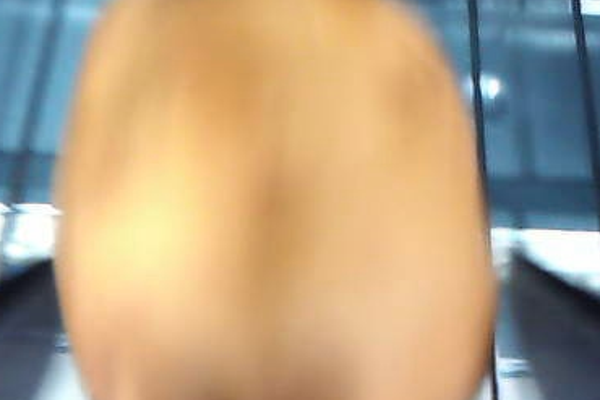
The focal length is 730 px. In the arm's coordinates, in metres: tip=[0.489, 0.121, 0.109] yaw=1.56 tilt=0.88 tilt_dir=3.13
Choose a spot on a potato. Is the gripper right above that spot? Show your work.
Potato: pixel (276, 224)
Where the gripper would land: (301, 263)
Error right in the image: about -0.004 m
Error up in the image: about -0.013 m, after correcting for the viewing angle (in raw pixels, the point is above the landing spot)
Image right, in the arm's axes = (cos(yaw), sin(yaw)) = (cos(1.56), sin(1.56)) = (0.011, 1.000)
Image up, in the arm's axes = (-sin(yaw), cos(yaw)) = (-1.000, 0.011)
Move = error right * image right + error up * image up = -0.004 * (0.011, 1.000) + (-0.013) * (-1.000, 0.011) = (0.013, -0.004) m
Target = tip + move = (0.489, 0.121) + (0.013, -0.004) = (0.502, 0.117) m
Length of the move = sqrt(0.013^2 + (-0.004)^2) = 0.014 m
Lined up (within 0.02 m)? 0.014 < 0.02, so yes
